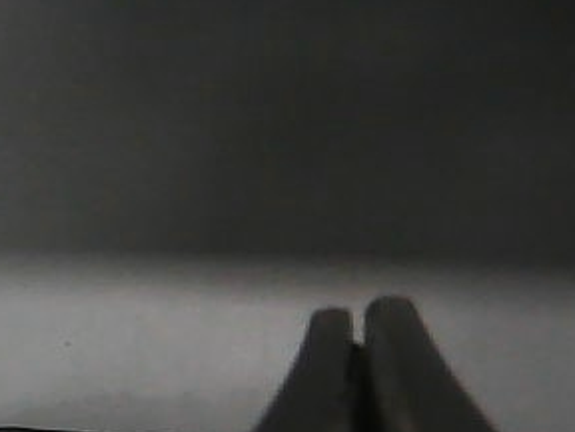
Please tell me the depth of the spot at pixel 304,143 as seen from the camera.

about 44.1 inches

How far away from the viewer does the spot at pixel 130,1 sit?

about 45.9 inches

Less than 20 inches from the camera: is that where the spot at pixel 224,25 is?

no

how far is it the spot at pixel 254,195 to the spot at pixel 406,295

about 8.0 inches

